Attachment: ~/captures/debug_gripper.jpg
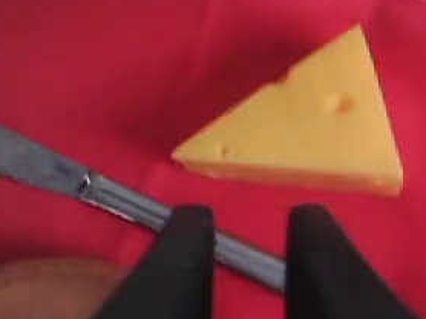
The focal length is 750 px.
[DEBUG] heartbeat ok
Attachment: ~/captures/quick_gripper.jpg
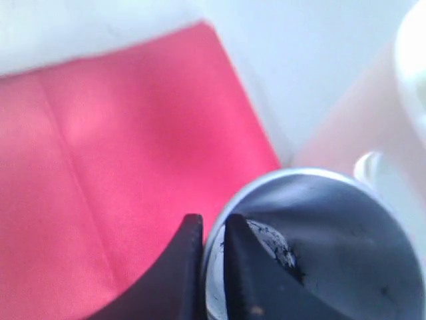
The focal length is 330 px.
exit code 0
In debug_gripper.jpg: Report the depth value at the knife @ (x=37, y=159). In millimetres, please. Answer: Somewhere near 277 millimetres.
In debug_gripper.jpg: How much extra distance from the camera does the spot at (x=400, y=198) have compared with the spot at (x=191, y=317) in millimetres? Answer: That's about 155 millimetres.
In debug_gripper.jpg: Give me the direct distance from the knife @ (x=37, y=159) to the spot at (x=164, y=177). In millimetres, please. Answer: 48 millimetres
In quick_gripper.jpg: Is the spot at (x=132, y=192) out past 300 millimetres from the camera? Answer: Nope.
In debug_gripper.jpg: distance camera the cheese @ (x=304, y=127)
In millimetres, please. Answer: The cheese @ (x=304, y=127) sits about 227 millimetres away.
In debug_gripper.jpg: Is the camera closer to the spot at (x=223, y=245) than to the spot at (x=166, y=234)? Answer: Nope.
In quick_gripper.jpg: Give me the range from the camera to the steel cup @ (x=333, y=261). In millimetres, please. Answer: The steel cup @ (x=333, y=261) sits about 142 millimetres away.
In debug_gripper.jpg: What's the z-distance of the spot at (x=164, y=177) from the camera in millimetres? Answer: 267 millimetres or so.
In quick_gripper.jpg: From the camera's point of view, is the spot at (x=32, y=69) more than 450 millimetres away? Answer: Nope.
